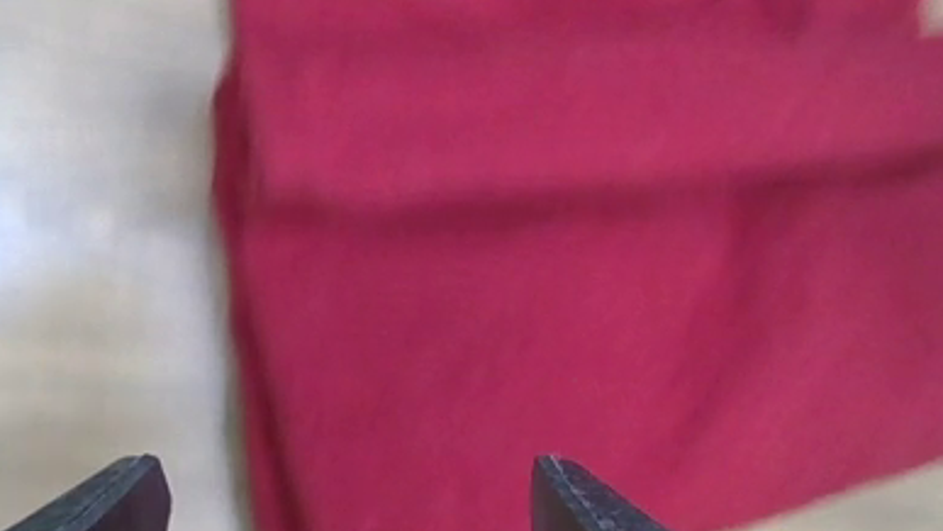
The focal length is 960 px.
### Is there more horizontal room between the red shirt at <634, 213> and the right edge of the photo than between it and the left edge?
no

### Suppose the red shirt at <634, 213> gets bumped rightward in the photo. Does that move it toward the centre?
no

